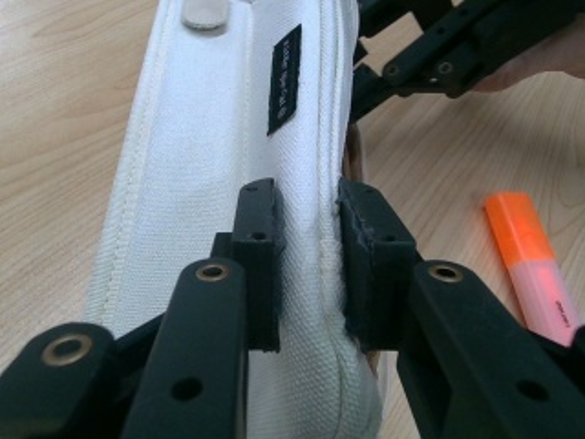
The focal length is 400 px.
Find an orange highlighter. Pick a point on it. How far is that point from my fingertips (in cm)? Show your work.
Where the fingertips would meet: at (317, 226), depth ≈ 11.2 cm
Orange highlighter: at (551, 317), depth ≈ 18.6 cm
Ahead = object depth - fingertip depth = 18.6 - 11.2 = 7.4 cm
Right of the fingertips ≈ 11.7 cm
Down from the fingertips ≈ 4.4 cm
Distance = sqrt(ahead^2 + right^2 + down^2) = sqrt(7.4^2 + 11.7^2 + 4.4^2) = 14.5 cm
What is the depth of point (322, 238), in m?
0.103
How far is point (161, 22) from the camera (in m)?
0.212
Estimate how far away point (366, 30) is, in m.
0.198
